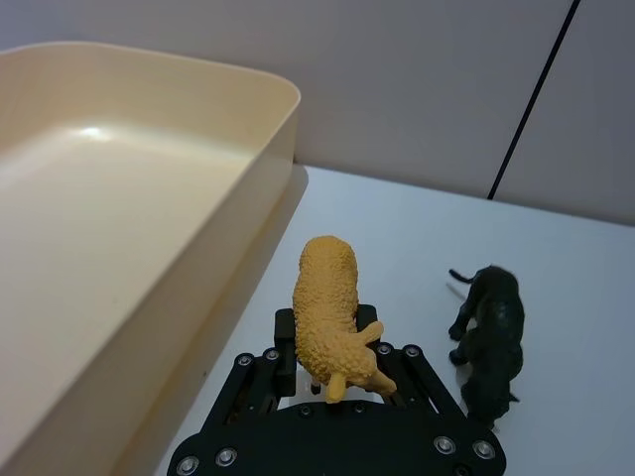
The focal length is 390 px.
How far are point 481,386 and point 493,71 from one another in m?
0.238

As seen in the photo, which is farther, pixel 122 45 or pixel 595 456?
pixel 122 45

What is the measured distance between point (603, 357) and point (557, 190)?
0.162 metres

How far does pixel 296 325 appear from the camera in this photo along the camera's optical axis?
0.158m

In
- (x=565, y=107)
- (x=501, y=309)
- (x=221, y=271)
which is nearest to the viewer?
(x=501, y=309)

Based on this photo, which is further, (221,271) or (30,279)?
(30,279)

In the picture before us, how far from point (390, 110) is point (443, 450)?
0.938 ft

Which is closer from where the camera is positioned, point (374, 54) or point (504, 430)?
point (504, 430)

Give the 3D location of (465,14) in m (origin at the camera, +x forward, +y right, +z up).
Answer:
(0.277, 0.105, 0.161)

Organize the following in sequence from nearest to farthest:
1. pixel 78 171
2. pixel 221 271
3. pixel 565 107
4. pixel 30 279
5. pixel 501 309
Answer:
1. pixel 501 309
2. pixel 221 271
3. pixel 30 279
4. pixel 565 107
5. pixel 78 171

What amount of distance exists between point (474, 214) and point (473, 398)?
0.192 metres

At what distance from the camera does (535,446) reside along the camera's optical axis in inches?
7.69

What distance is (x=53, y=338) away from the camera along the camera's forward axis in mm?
221

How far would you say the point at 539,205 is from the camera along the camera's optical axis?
1.175 feet

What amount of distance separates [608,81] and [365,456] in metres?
0.323

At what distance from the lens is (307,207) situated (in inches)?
12.54

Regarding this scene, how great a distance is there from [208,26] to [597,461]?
0.388 m

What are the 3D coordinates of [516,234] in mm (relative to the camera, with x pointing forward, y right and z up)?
(319, 162, 3)

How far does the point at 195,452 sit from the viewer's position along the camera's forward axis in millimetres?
102

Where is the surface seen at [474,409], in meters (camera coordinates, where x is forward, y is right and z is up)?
(0.177, 0.071, -0.078)

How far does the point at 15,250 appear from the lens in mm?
263

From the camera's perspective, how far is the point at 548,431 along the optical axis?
20.2cm

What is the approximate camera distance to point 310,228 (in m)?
0.301
